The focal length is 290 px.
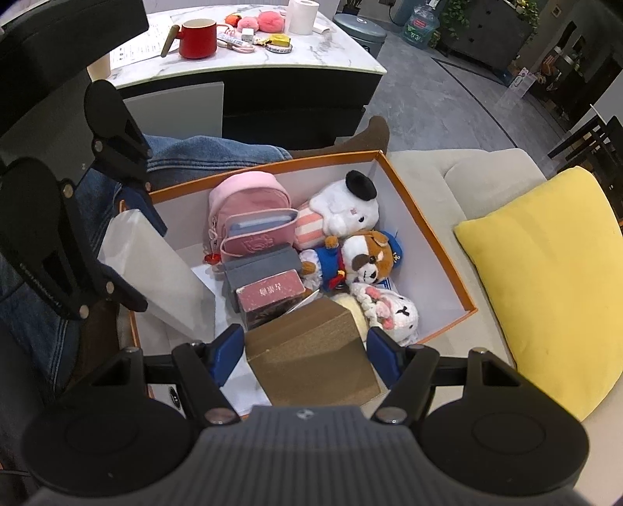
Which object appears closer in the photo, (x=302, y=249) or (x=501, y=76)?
(x=302, y=249)

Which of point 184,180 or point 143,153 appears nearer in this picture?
point 143,153

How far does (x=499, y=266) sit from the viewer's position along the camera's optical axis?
413 mm

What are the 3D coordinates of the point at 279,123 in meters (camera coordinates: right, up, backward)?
(-0.092, 0.429, -0.825)

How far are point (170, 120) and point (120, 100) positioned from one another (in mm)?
597

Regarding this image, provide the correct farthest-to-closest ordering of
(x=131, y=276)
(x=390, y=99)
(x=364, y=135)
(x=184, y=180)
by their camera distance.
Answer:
(x=390, y=99) → (x=364, y=135) → (x=184, y=180) → (x=131, y=276)

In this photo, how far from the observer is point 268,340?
0.14 meters

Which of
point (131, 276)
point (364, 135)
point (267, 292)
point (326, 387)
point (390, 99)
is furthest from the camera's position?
point (390, 99)

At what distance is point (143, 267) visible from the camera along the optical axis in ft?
0.67

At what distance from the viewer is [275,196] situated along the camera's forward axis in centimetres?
29.3

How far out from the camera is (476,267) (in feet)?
1.49

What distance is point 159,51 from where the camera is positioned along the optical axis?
0.55 metres

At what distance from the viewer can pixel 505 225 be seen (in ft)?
1.37

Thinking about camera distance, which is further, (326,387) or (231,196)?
(231,196)

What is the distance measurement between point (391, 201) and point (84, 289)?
13.15 inches

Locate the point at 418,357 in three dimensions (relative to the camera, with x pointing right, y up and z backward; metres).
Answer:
(0.035, -0.031, -0.088)

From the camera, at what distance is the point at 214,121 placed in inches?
28.01

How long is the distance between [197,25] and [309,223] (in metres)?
0.59

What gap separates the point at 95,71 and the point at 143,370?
2.506ft

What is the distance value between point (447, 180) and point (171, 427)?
0.68 m

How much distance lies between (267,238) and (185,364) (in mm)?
217

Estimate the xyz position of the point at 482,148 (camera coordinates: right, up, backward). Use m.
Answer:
(1.061, 0.707, -1.479)

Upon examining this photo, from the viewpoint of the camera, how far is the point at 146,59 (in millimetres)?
534
